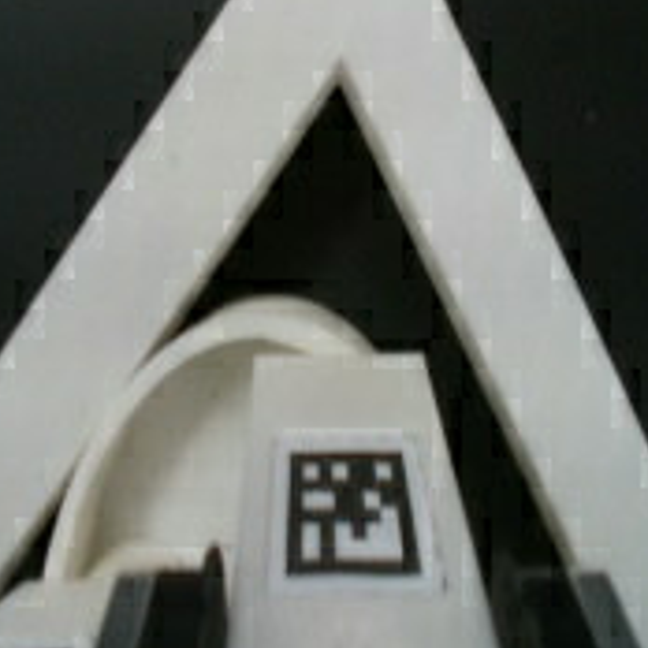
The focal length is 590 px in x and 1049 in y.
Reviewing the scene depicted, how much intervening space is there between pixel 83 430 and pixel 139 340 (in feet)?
0.054

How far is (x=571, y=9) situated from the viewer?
0.494 feet

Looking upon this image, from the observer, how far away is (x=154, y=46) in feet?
0.493

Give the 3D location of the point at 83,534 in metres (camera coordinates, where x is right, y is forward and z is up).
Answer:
(-0.055, 0.135, -0.027)

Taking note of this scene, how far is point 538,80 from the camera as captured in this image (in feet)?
0.497

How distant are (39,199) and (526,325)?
12.2cm

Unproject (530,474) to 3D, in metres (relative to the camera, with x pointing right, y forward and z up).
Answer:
(0.046, 0.132, -0.019)

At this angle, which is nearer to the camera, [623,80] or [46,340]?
[46,340]

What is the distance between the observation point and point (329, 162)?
0.496 feet

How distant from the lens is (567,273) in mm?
126

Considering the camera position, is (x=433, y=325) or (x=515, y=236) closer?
(x=515, y=236)

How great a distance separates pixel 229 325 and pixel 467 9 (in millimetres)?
77

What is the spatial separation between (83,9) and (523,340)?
4.60 inches

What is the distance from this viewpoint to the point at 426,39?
0.123 metres

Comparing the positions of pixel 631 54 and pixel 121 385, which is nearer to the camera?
pixel 121 385

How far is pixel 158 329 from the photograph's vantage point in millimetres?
126

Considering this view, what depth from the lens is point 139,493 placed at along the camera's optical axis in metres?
0.148

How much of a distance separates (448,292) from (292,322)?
35 mm

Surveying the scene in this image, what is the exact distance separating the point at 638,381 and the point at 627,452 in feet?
0.113

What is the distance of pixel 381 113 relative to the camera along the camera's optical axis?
0.124 meters

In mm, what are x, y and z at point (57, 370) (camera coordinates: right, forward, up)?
(-57, 126, -6)
